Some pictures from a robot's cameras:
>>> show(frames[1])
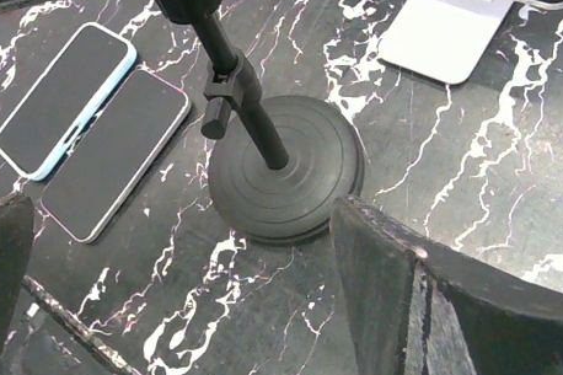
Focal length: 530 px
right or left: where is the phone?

left

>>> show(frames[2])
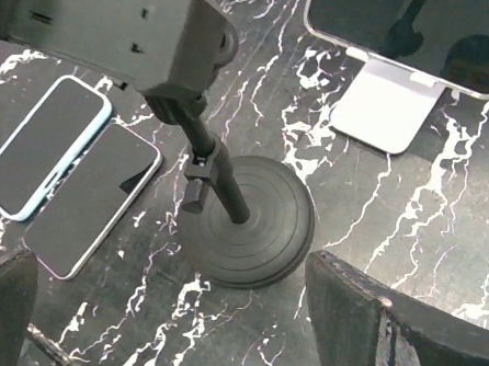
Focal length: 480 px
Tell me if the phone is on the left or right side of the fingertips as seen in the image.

left

